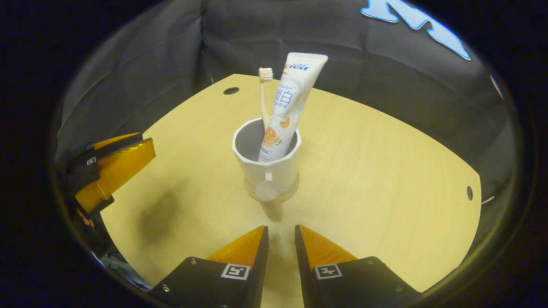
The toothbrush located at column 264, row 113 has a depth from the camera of 18.8 centimetres.
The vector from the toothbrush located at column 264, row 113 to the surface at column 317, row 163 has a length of 15.8 centimetres.
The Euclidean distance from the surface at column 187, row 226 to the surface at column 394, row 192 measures 39.9 centimetres.
